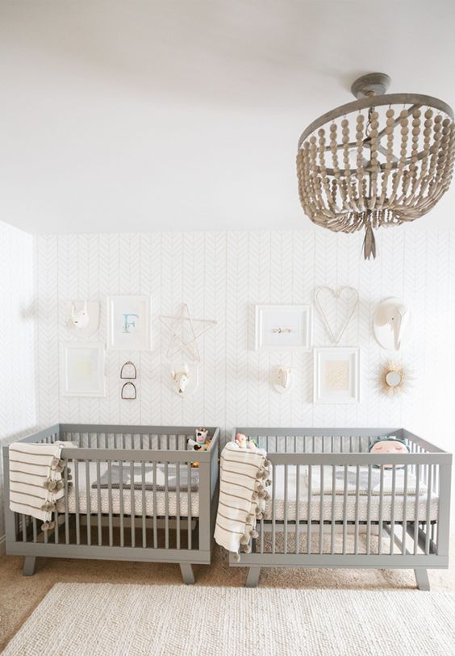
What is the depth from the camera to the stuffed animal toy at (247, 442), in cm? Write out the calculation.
Edges: (234, 438), (257, 446)
Physical size parallel to the image plane ≈ 16.0 cm
Size in the image = √((257 - 234)² + (446 - 438)²) = 24 px
Focal length ≈ 400 px
Depth = focal length · physical size / size in the image = 400 · 16.0 / 24 = 266.7 cm
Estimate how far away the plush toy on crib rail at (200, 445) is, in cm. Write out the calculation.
Edges: (207, 430), (190, 465)
Physical size parallel to the image plane ≈ 29.1 cm
Size in the image = √((207 - 190)² + (465 - 430)²) = 39 px
Depth = focal length · physical size / size in the image = 400 · 29.1 / 39 = 298.5 cm
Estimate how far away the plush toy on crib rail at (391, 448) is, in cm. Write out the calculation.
Edges: (369, 450), (409, 450)
Physical size parallel to the image plane ≈ 29.8 cm
Size in the image = 409 - 369 = 40 px
Depth = focal length · physical size / size in the image = 400 · 29.8 / 40 = 298.0 cm
